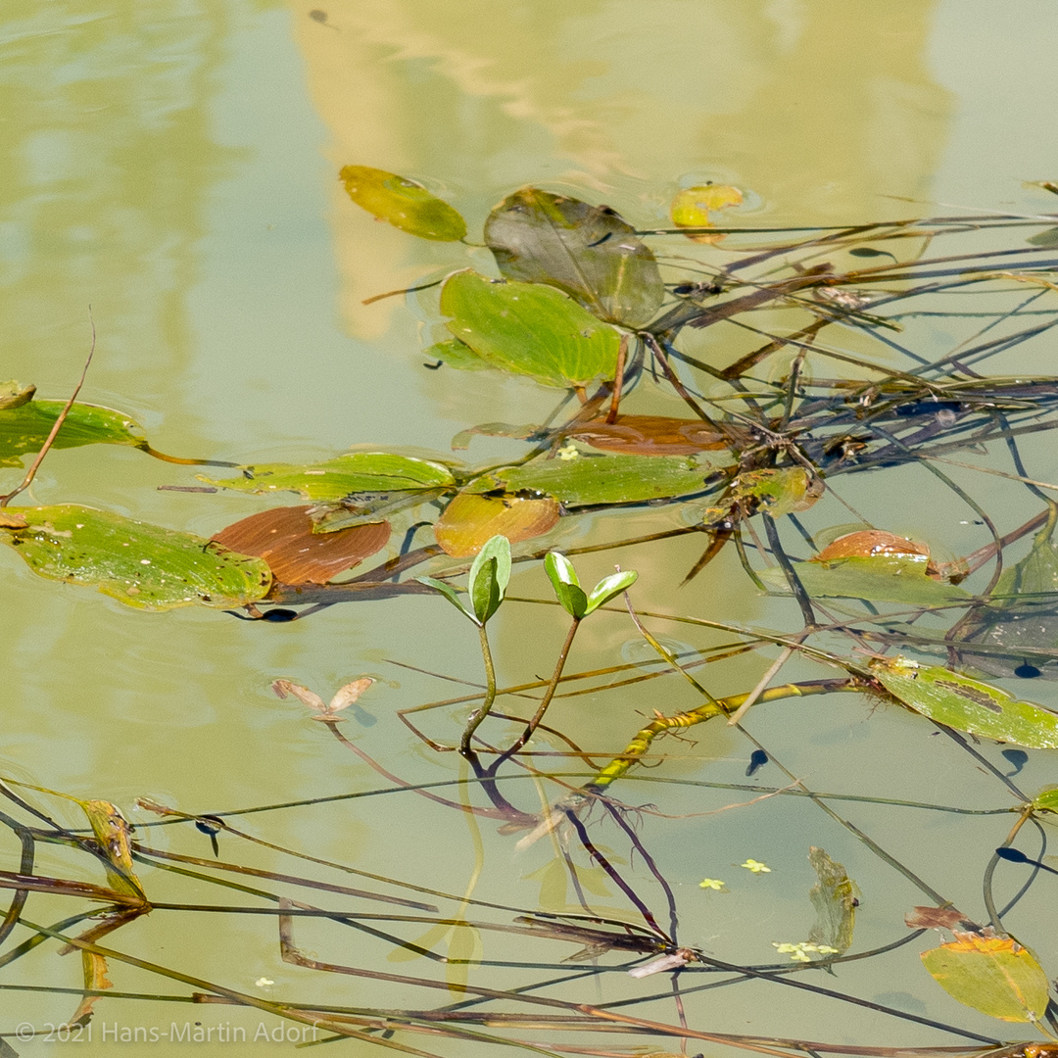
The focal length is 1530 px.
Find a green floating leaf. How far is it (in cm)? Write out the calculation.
Pixel: (341, 475)
Opposite edges: (199, 479), (451, 471)
Size in the image = √((451 − 199)² + (479 − 471)²) = 252 px
Real size ≈ 8.7 cm
Distance = focal length × real size ÷ size in the image = 1530 × 8.7 ÷ 252 = 52.8 cm
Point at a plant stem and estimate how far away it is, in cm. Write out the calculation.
Pixel: (488, 696)
Opposite edges: (468, 756), (484, 624)
Size in the image = √((484 − 468)² + (756 − 624)²) = 133 px
Real size ≈ 3.9 cm
Distance = focal length × real size ÷ size in the image = 1530 × 3.9 ÷ 133 = 44.9 cm
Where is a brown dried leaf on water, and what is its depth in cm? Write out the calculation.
Pixel: (302, 544)
Opposite edges: (211, 538), (380, 551)
Size in the image = √((380 − 211)² + (551 − 538)²) = 169 px
Real size ≈ 5.7 cm
Distance = focal length × real size ÷ size in the image = 1530 × 5.7 ÷ 169 = 51.6 cm
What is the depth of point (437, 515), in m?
0.535
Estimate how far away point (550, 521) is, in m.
0.525
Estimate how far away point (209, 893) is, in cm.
43.2
